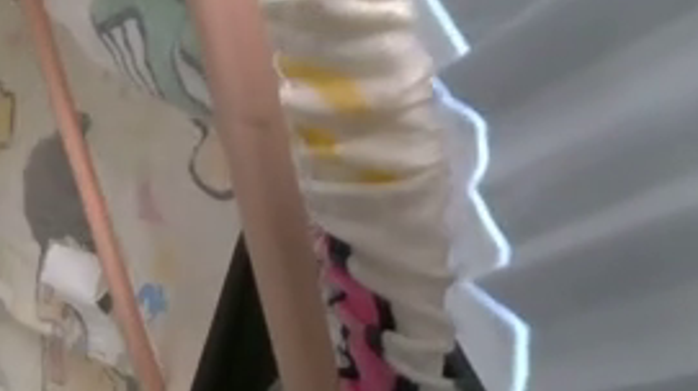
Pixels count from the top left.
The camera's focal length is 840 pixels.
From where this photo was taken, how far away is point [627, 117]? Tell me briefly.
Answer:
Point [627, 117] appears at a camera distance of 1.435 m.
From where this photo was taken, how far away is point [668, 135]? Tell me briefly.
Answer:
Point [668, 135] appears at a camera distance of 1.376 m.
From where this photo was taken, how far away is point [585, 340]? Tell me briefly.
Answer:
Point [585, 340] appears at a camera distance of 1.464 m.
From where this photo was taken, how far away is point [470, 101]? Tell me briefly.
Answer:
Point [470, 101] appears at a camera distance of 1.694 m.
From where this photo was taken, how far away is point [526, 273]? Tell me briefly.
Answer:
Point [526, 273] appears at a camera distance of 1.547 m.
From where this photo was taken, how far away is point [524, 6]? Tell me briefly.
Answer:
Point [524, 6] appears at a camera distance of 1.627 m.
